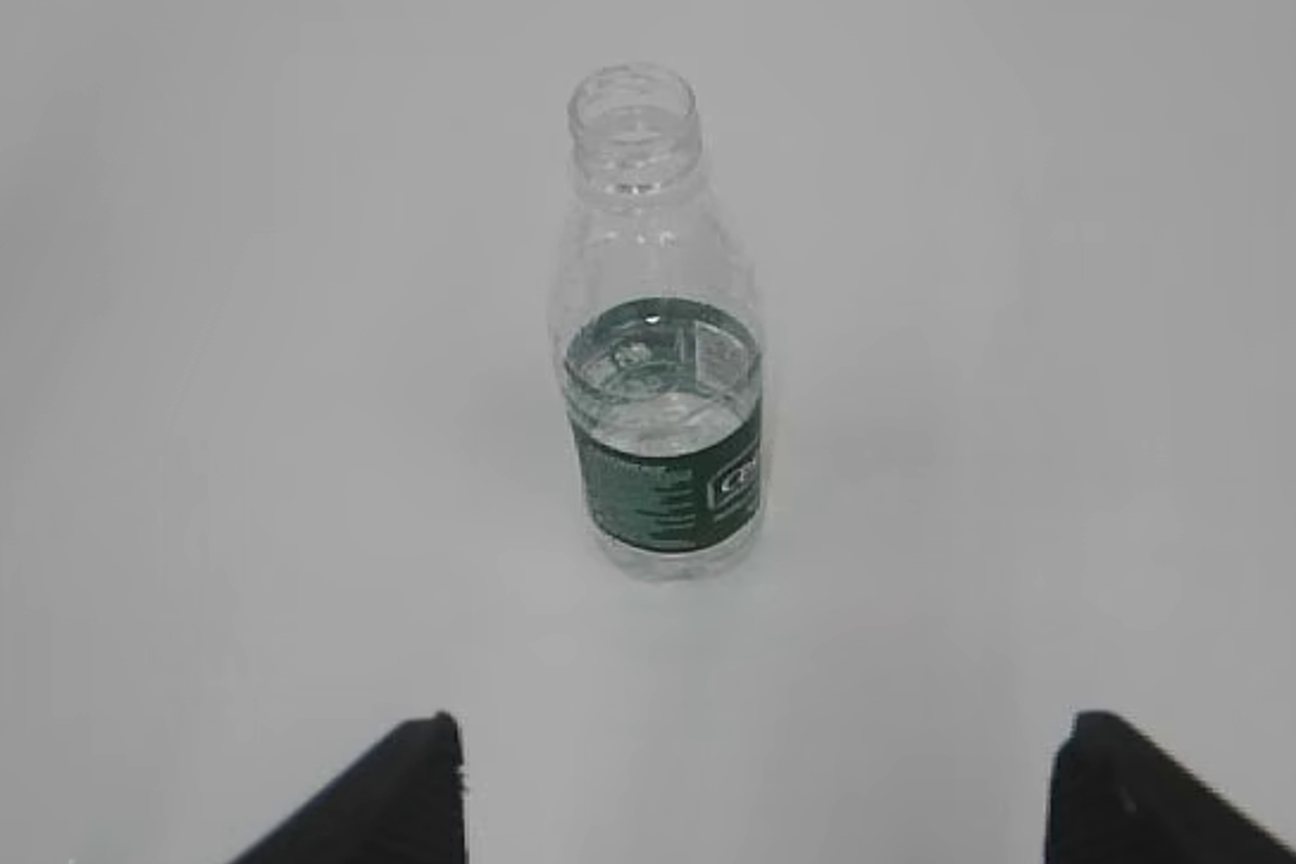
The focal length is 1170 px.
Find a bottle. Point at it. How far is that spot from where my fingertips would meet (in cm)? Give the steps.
Where the fingertips would meet: at (749, 755), depth: about 12.1 cm
Bottle: at (651, 303), depth: about 29.7 cm
Forward = object depth - fingertip depth = 29.7 - 12.1 = 17.6 cm
Right of the fingertips: about -2.7 cm
Down from the fingertips: about -7.8 cm
Distance = sqrt(forward^2 + right^2 + down^2) = sqrt(17.6^2 + (-2.7)^2 + (-7.8)^2) = 19.4 cm
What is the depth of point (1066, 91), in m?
0.523
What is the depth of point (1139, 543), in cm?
40.1
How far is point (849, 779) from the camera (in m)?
0.357
